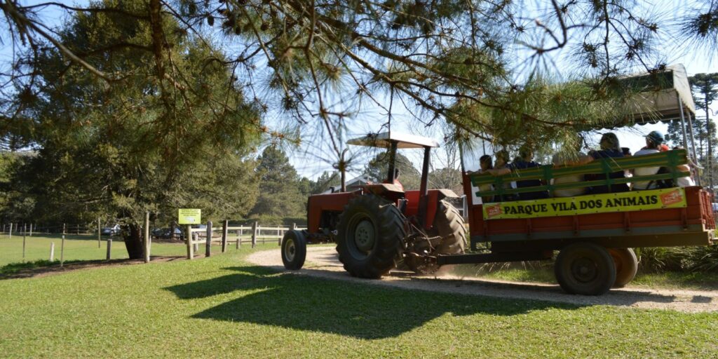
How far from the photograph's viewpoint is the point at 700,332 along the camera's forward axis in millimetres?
4652

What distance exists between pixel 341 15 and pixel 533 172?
3.72 m

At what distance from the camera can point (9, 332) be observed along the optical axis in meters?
5.82

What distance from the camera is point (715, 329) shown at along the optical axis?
4.73 meters

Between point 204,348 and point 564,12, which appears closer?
point 564,12

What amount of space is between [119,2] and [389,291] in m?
4.98

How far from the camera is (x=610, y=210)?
622cm

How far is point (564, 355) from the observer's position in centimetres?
421

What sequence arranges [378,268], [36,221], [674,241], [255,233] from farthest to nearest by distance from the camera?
[255,233]
[36,221]
[378,268]
[674,241]

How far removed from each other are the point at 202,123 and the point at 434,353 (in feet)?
10.6

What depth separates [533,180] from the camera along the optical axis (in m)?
6.80

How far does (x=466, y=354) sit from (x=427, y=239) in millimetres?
4165

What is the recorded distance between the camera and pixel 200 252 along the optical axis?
67.4ft

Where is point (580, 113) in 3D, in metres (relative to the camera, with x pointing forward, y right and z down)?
(3.51, 1.61, -0.48)

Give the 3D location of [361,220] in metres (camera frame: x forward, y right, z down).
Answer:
(8.98, 0.05, 0.76)

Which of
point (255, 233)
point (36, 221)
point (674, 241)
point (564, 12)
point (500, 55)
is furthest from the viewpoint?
point (255, 233)

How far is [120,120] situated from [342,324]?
10.7ft

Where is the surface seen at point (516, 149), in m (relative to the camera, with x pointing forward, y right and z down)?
(3.76, 1.23, -0.23)

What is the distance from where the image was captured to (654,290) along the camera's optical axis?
699cm

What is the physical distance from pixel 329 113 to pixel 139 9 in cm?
234

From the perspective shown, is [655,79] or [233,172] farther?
[233,172]

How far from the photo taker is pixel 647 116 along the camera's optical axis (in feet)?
12.7

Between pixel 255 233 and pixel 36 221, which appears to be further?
pixel 255 233
